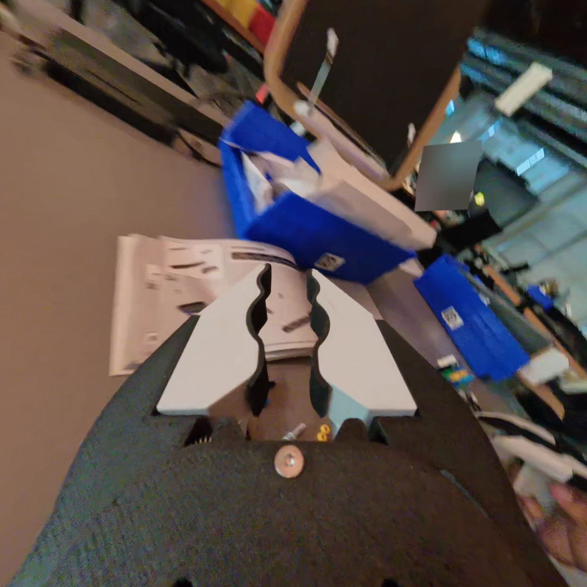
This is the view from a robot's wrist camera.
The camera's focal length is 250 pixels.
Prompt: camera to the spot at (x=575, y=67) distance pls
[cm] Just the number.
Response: 329.9

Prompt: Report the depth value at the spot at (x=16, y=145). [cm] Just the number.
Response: 20.9

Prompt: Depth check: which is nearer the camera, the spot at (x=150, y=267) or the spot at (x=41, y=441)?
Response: spot at (x=41, y=441)

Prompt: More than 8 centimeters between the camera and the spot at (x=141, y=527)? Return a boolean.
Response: False

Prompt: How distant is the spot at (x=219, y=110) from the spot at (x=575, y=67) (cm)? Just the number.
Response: 548.3

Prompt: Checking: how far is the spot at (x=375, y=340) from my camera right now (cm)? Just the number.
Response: 8.5

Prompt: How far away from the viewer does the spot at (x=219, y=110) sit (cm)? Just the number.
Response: 53.9

